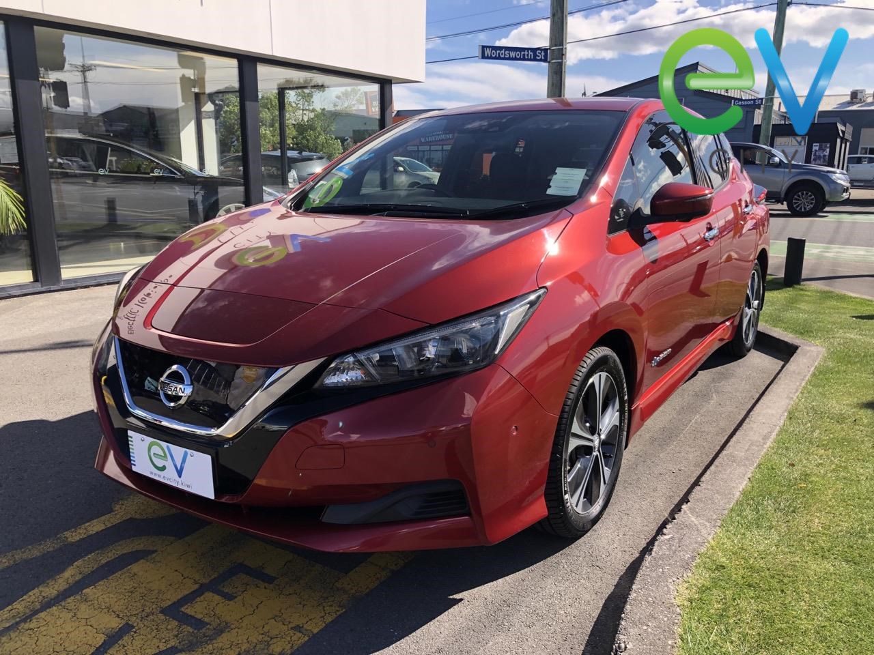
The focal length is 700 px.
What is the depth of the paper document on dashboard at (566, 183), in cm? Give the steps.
Edges: (546, 193), (586, 169)
Actual size ~ 19.5 cm
Size in pixels = sqrt((586 - 546)**2 + (193 - 169)**2) = 47 px
Depth = focal length * actual size / size in pixels = 700 * 19.5 / 47 = 290.4 cm
